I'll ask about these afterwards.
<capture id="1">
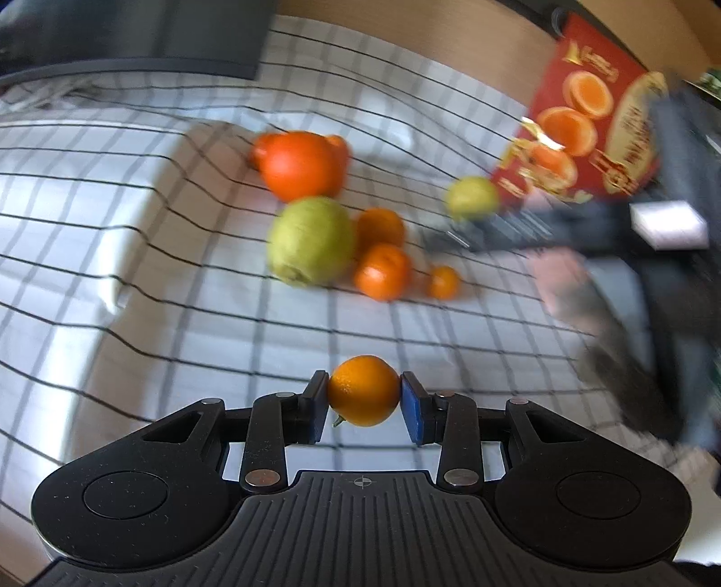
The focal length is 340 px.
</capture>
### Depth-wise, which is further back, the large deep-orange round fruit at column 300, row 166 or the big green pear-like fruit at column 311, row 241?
large deep-orange round fruit

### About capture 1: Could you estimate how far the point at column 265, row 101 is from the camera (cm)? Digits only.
37.0

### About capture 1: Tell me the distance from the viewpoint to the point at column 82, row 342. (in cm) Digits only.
15.4

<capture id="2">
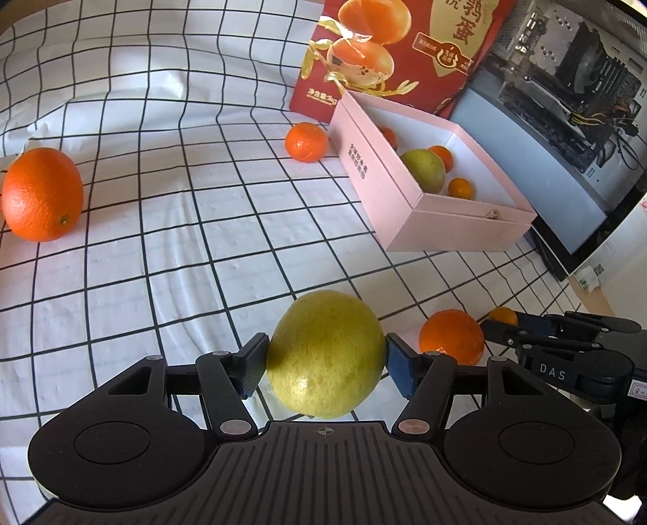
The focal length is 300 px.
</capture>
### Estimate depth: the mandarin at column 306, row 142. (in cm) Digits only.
28.8

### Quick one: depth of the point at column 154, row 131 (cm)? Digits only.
27.2

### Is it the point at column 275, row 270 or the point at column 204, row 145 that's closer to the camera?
point at column 275, row 270

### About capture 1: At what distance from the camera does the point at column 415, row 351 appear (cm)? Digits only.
25.1

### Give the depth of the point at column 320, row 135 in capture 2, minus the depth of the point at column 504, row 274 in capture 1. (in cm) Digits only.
-7.1

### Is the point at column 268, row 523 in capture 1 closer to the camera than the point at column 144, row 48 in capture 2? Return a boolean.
True

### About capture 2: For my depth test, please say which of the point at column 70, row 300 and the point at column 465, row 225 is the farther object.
point at column 465, row 225

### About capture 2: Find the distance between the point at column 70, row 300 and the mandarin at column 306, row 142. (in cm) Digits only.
25.2

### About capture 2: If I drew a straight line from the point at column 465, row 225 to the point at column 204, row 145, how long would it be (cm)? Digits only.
27.3

